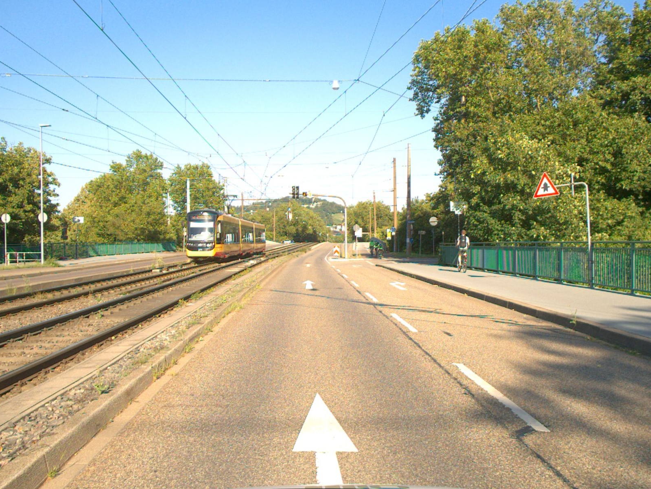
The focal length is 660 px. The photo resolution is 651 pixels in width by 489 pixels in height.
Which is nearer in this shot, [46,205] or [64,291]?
[64,291]

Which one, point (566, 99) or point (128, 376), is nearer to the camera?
point (128, 376)

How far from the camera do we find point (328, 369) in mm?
7993

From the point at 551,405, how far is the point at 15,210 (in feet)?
152

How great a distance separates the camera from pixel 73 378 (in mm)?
6785

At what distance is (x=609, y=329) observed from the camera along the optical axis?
1093cm

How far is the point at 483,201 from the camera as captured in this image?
34.9m

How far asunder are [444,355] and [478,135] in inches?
1088

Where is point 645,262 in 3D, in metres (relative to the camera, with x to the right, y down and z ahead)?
(8.05, 0.44, 16.59)

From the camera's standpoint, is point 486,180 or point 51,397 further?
point 486,180

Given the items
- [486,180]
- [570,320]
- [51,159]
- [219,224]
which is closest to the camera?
[570,320]

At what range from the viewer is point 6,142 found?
4588 centimetres

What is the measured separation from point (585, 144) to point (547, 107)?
3.45 meters

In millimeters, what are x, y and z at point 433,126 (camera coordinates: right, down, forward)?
(8422, -8778, 51282)

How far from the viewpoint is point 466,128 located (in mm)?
42906

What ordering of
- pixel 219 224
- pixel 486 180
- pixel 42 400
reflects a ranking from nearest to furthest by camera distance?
pixel 42 400, pixel 486 180, pixel 219 224

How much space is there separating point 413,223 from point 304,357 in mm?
61473

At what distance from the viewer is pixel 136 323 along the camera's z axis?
39.6ft

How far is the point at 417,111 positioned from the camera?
49.9 meters

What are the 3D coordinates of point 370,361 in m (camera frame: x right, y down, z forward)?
(0.59, 1.45, 8.61)

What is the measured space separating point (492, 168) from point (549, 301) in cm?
1865

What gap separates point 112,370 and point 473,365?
4394 millimetres

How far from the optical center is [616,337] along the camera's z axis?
10.6 metres
